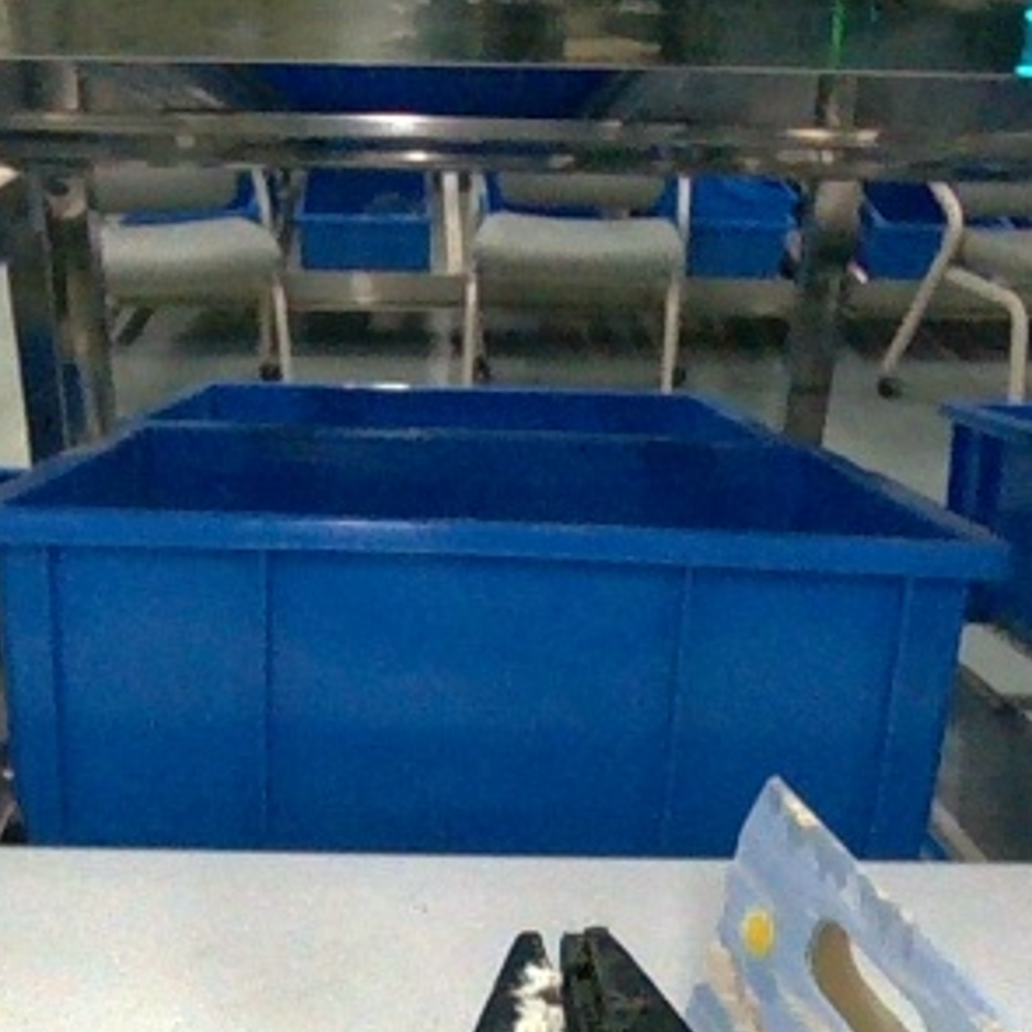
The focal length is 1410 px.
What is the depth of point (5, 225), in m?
1.16
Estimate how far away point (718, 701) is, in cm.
65.7
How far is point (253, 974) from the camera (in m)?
0.54
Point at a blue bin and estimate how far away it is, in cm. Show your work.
Position in the image: (285, 638)
Edge pixels: (6, 632), (954, 651)
Apparent span = √((954 - 6)² + (651 - 632)²) = 948 px
True span ≈ 44.0 cm
Depth = focal length · true span / apparent span = 1410 · 44.0 / 948 = 65.4 cm
